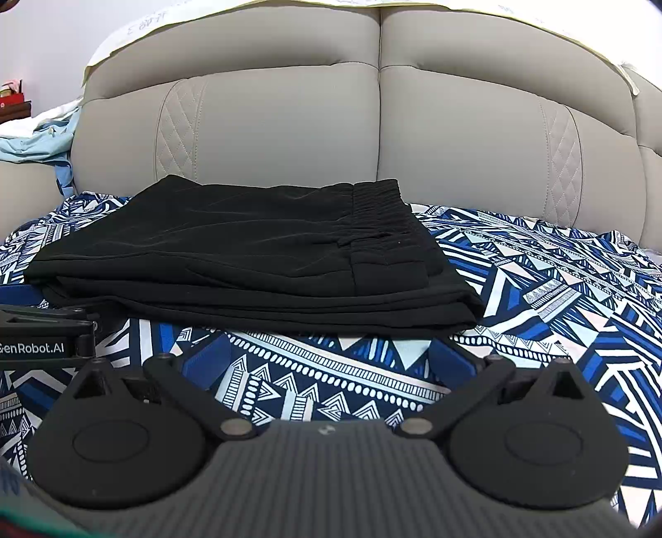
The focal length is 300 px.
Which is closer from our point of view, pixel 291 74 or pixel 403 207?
pixel 403 207

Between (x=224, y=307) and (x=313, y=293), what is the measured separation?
4.8cm

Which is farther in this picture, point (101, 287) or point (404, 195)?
point (404, 195)

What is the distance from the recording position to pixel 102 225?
229 millimetres

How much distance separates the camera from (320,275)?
0.555ft

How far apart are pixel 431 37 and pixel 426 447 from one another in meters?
0.560

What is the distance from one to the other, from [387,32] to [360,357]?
53.2 cm

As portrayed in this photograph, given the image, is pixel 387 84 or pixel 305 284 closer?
pixel 305 284

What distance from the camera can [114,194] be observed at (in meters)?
0.470

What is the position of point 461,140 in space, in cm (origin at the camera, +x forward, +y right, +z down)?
(40.6, 20.0, -18.4)

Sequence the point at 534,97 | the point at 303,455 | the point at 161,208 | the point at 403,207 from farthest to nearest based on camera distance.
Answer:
the point at 534,97 > the point at 161,208 > the point at 403,207 > the point at 303,455

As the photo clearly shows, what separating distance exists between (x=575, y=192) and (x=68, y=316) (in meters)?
0.611

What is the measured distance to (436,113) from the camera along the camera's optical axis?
0.409m

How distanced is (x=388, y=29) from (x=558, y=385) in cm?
56.6

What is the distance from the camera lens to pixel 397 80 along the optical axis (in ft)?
1.384

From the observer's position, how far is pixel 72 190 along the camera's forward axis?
466mm

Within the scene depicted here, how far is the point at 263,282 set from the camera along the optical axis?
0.157 metres

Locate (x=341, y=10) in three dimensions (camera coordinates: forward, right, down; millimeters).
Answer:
(402, 25, -437)

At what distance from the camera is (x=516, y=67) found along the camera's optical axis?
0.375 metres

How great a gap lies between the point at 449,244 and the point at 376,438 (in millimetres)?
237

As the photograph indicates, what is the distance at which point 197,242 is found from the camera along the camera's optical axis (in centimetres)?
20.8

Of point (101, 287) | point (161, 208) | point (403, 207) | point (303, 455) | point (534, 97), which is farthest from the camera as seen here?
point (534, 97)

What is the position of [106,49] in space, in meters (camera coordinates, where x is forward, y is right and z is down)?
(0.427, -0.494, -0.476)
